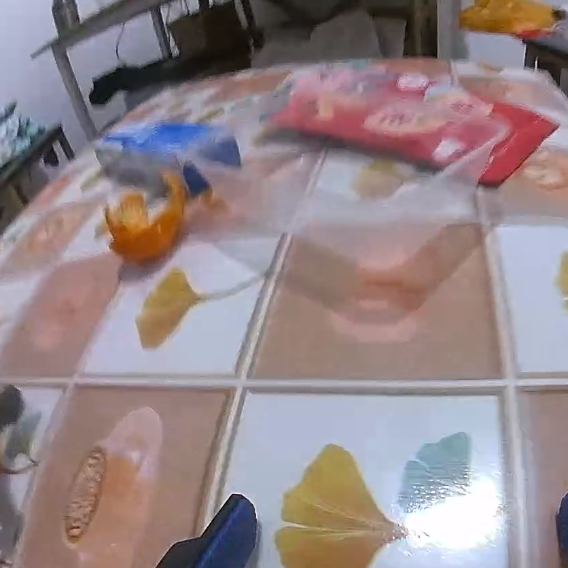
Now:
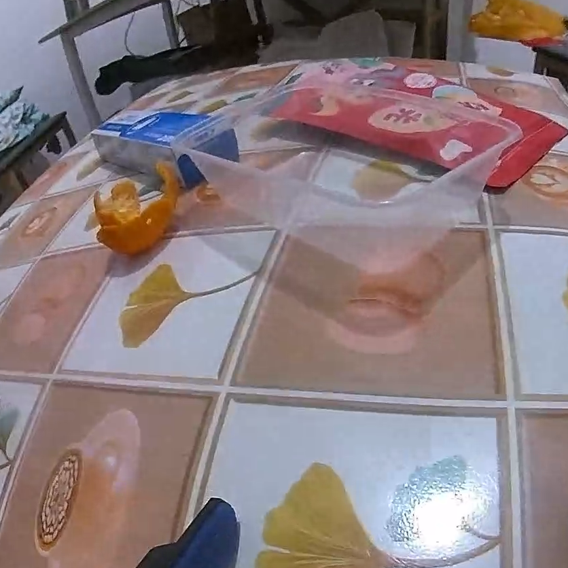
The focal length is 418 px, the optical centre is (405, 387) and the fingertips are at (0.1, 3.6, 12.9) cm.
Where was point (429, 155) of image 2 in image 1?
[424, 155]
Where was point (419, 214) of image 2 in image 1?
[416, 212]
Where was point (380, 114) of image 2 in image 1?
[374, 117]
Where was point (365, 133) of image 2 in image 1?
[361, 136]
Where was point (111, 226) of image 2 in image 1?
[123, 235]
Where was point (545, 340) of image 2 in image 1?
[540, 322]
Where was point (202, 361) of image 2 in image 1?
[218, 358]
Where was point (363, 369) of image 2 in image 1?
[368, 358]
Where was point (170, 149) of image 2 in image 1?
[174, 159]
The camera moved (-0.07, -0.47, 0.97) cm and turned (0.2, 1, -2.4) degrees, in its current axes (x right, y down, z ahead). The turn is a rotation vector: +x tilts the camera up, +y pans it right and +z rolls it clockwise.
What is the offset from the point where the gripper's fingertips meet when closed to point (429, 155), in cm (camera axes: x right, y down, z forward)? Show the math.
Same point in image 1: (424, 155)
Lens distortion: too large to triangulate
Estimated depth ≈ 21.2 cm
Right of the camera ≈ 1.4 cm
Down from the camera ≈ -13.2 cm
Offset = (right, down, depth) - fingertips = (1.4, -13.2, 21.2) - (0.1, 3.6, 12.9) = (1.3, -16.8, 8.3) cm
Between the fingers? no
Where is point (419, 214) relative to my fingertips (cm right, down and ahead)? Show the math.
Same point in image 1: (416, 212)
Lens distortion: small
With the camera's turn undone = (416, 212) rotated by (-0.2, -1, 2.4) degrees = (416, 214)
Shift in x = 416 - 419 = -3 px, too small to triangulate
Estimated depth ≈ 19.2 cm
Right of the camera ≈ 0.7 cm
Down from the camera ≈ -8.5 cm
Offset = (right, down, depth) - fingertips = (0.7, -8.5, 19.2) - (0.1, 3.6, 12.9) = (0.6, -12.1, 6.3) cm
Between the fingers? no
